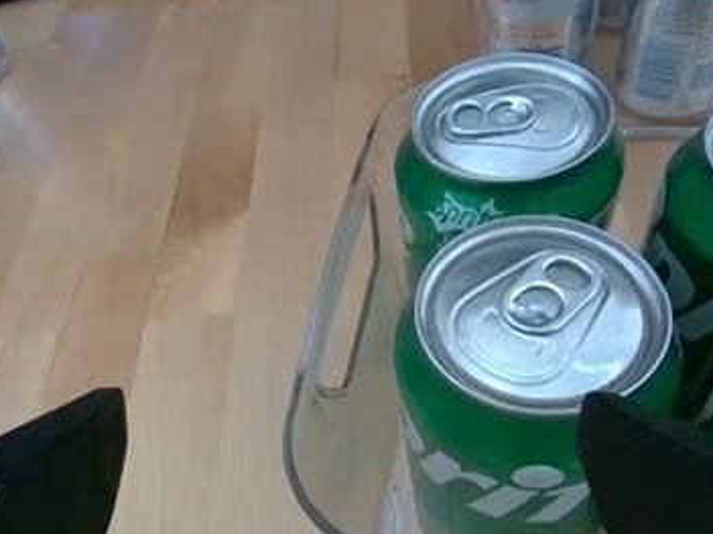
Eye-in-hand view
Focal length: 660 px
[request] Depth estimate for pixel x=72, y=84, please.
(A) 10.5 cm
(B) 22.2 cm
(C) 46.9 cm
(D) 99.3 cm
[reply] C
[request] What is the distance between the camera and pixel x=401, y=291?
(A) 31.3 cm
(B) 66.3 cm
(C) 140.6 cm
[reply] A
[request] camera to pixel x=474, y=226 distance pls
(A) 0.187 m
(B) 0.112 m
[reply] A
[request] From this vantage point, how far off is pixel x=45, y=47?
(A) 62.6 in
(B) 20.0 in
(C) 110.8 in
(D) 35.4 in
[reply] B
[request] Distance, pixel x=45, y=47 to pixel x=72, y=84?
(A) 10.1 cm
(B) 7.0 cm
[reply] B
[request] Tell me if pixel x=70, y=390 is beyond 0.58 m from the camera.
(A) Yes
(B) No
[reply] B
